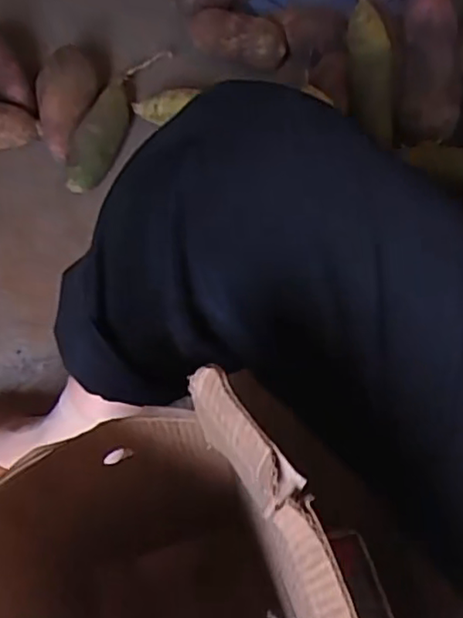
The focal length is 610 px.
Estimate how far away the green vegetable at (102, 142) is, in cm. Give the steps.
Edge pixels: (125, 81), (70, 190)
Real span ≈ 16.3 cm
Apparent span = √((125 - 70)² + (190 - 81)²) = 122 px
Depth = focal length · real span / apparent span = 610 · 16.3 / 122 = 81.5 cm
